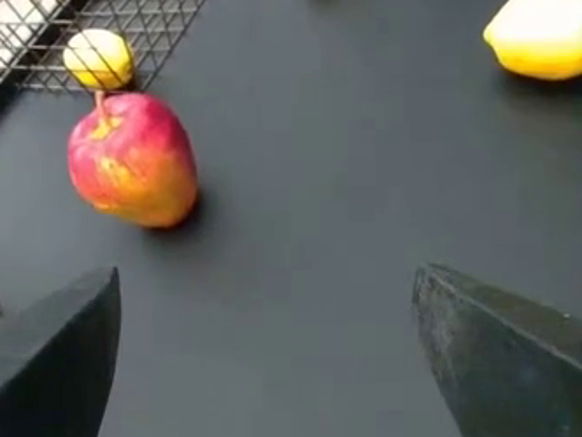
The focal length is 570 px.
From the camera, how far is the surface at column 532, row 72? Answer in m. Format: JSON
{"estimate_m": 0.360}
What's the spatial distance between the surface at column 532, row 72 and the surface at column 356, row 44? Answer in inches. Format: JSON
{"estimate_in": 5.3}
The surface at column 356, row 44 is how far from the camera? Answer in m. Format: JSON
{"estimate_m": 0.444}
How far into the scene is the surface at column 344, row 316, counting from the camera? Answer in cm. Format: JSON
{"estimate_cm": 31.3}
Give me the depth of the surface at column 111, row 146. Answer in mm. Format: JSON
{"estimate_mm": 320}
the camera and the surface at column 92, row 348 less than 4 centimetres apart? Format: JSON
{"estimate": false}
